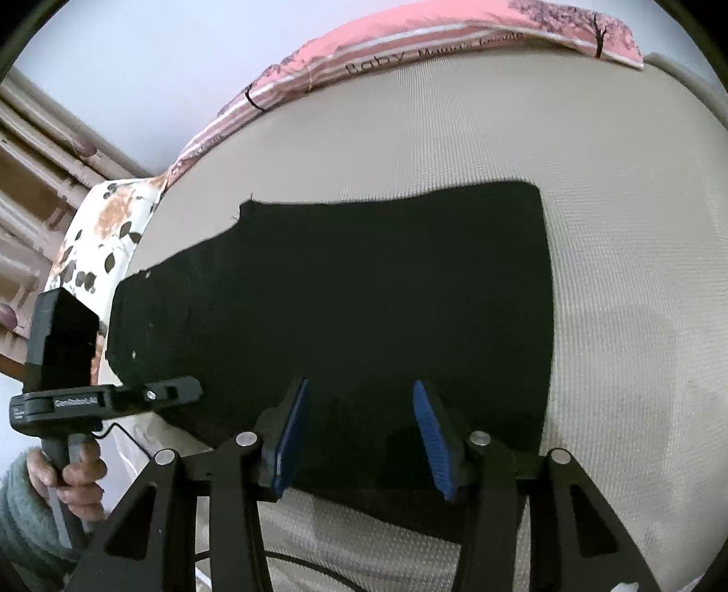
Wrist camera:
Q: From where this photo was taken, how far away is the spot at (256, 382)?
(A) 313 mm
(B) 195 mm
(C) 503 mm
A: (B)
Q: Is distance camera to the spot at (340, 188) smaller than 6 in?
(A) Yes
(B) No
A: (B)
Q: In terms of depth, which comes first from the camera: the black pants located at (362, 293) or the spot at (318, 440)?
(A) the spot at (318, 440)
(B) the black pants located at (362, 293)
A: (A)
